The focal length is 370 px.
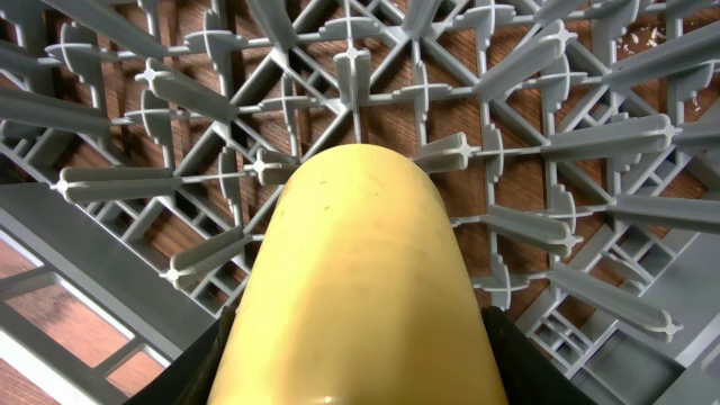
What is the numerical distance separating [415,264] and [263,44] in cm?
17.1

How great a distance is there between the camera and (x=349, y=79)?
150 mm

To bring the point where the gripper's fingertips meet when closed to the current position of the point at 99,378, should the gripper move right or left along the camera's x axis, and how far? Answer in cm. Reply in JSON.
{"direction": "left", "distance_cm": 10.0}

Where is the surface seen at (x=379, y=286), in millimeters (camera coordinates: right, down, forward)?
(4, 18, 78)

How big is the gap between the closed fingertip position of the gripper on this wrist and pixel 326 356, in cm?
2.8

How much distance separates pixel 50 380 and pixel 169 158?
11.8cm

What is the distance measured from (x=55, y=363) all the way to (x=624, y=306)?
22.8cm

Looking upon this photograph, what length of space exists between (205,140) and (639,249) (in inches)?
10.21

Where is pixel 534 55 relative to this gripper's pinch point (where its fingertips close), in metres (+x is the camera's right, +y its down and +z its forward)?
(0.068, -0.091, 0.045)

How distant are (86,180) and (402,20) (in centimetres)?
17.0

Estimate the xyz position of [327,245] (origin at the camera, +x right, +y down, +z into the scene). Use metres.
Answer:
(-0.008, 0.010, 0.085)

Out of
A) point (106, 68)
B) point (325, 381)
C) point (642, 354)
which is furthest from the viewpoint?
point (106, 68)

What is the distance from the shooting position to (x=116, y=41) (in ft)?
0.554

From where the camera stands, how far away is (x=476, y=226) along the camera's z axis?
22.3cm

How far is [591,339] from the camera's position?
0.220m

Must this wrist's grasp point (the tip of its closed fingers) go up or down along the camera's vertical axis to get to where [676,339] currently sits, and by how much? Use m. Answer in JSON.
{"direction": "down", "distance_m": 0.035}

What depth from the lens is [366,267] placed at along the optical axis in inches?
3.18

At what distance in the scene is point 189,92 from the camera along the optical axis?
0.148 meters

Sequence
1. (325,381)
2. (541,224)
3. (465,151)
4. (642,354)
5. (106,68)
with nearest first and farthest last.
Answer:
(325,381)
(465,151)
(541,224)
(642,354)
(106,68)

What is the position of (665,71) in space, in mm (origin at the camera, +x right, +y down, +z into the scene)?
(144, -62, 170)

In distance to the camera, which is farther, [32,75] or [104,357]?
[104,357]

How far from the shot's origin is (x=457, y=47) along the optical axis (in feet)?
0.708

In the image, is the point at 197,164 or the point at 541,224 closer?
the point at 541,224

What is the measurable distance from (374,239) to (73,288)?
0.161 metres

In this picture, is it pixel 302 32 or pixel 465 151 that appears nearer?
pixel 465 151

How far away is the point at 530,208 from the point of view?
224 millimetres

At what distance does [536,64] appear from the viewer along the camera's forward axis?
0.476 feet
